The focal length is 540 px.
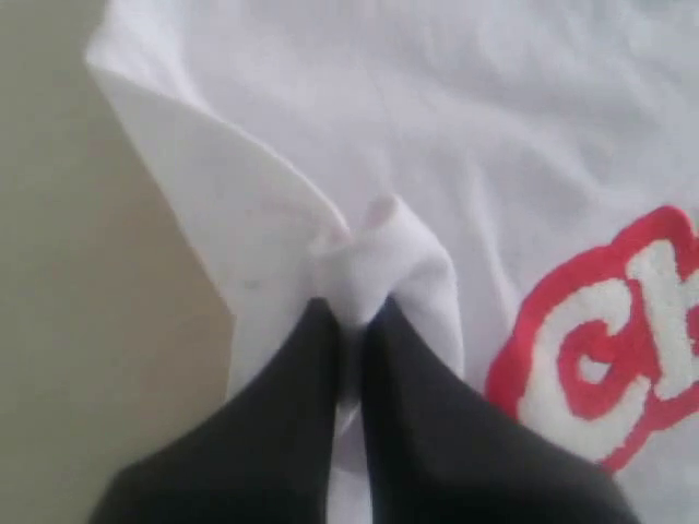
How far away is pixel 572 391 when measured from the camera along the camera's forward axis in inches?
7.89

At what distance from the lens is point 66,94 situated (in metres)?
0.149

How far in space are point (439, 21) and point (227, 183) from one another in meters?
0.083

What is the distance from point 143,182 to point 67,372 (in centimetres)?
6.0

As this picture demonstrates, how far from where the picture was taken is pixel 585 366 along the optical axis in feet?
0.658

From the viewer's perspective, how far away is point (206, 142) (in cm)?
15.6

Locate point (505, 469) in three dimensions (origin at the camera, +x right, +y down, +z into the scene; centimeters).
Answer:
(1.9, 2.7, 6.4)

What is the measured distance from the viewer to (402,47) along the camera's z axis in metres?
0.168

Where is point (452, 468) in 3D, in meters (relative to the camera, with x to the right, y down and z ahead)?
(0.012, 0.027, 0.064)

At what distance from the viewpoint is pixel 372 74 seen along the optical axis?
0.167 m

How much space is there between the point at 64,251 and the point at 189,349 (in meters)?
0.046

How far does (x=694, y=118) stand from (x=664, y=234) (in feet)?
0.141

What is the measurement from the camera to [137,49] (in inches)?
5.86

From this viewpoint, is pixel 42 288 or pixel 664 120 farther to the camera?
pixel 664 120

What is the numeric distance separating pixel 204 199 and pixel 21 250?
52 mm

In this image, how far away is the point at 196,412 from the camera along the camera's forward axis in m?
0.170

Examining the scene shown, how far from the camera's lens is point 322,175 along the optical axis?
0.167 m

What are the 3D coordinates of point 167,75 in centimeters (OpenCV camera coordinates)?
(-5.0, -4.5, 15.2)

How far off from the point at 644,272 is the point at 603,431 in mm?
63

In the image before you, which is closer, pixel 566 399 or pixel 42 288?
pixel 42 288
